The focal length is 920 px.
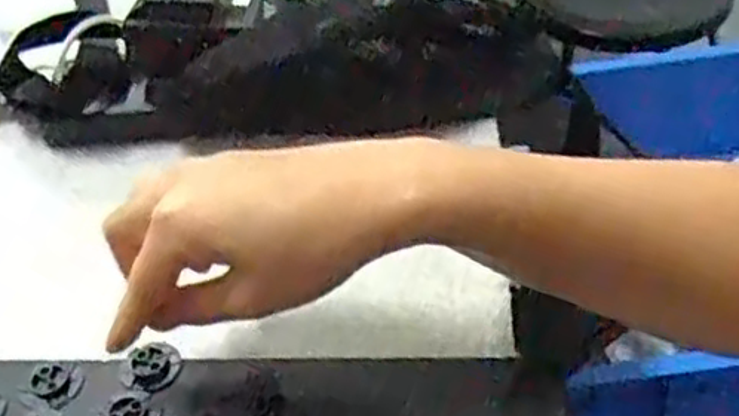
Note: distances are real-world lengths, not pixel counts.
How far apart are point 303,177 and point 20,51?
28.9 centimetres

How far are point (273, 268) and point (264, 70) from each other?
0.212 meters

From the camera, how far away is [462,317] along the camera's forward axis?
457 mm

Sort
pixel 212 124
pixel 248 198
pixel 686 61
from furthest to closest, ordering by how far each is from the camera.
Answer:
1. pixel 686 61
2. pixel 212 124
3. pixel 248 198

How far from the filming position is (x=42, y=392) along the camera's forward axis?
0.425 meters

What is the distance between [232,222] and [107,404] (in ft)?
0.403

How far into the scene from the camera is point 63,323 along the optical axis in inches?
18.73

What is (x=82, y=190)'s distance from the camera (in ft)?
1.805

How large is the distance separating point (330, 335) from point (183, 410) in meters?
0.080

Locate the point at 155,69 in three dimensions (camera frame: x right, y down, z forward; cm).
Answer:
(-12.6, -8.2, 54.8)

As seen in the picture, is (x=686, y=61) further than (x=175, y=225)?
Yes

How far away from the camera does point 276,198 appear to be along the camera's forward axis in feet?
1.154

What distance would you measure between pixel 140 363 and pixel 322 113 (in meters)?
0.198

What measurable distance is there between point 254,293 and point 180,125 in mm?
224

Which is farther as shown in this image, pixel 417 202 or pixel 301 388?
pixel 301 388

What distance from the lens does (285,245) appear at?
357 millimetres

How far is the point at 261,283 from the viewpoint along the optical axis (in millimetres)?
363

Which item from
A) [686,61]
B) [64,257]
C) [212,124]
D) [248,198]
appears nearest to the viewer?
[248,198]

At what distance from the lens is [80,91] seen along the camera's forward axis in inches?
22.06

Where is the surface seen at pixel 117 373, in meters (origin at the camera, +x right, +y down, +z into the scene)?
(-0.115, 0.076, 0.430)

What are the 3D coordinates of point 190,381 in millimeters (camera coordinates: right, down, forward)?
(-80, 78, 419)

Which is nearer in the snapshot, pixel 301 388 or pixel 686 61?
pixel 301 388

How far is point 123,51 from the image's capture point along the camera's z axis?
1.786 ft
